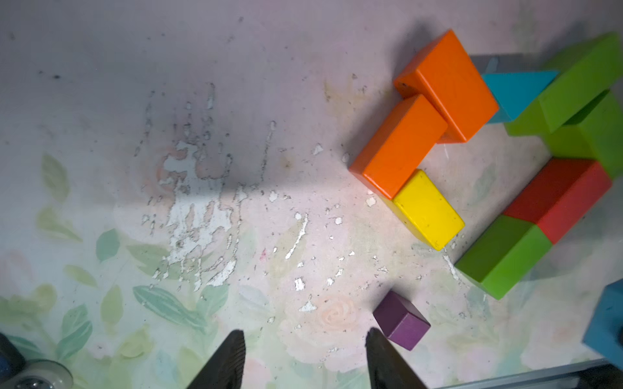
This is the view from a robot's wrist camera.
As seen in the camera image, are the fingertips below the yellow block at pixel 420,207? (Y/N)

Y

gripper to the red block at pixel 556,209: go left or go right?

Right

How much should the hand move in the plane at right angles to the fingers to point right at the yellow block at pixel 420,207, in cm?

Right 8.1 cm, then up 1.5 cm

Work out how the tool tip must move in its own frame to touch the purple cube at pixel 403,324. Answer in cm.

Right 7.9 cm, then down 7.6 cm, then forward 5.4 cm

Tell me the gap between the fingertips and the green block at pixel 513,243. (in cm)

18.8 cm

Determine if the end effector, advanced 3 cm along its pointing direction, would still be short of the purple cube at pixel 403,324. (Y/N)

Y

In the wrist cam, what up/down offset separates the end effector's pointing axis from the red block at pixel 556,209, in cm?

Up 0.7 cm

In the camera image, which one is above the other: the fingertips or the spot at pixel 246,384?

The fingertips

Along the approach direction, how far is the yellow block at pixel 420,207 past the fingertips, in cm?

7.5 cm

